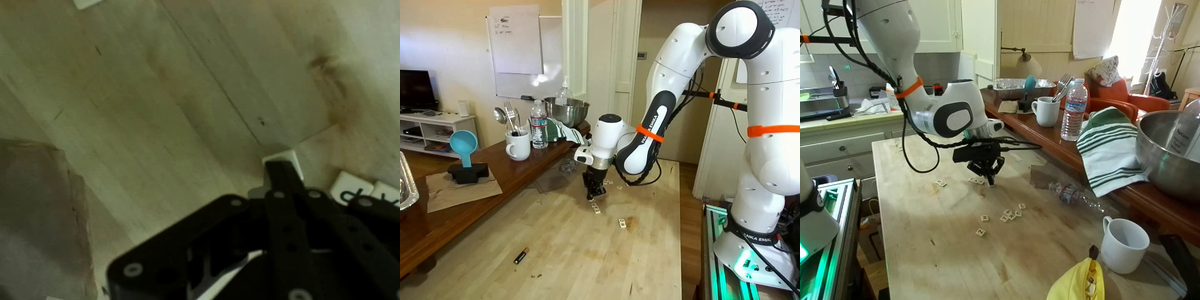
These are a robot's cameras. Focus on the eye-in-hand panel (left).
how far away is the brown sheet seen at x=16, y=217 from the camera in this shot
[cm] 24.9
Find the distance between the brown sheet seen at x=16, y=217 and the point at x=46, y=167. [cm] 5.9
How distant is the point at x=145, y=135 from the point at x=12, y=50? [cm] 9.7
I'd like the distance from the camera to the point at x=46, y=167. [cm] 22.3
Please tell me the depth of the point at x=150, y=95 as seen from the camera. [cm] 18.1
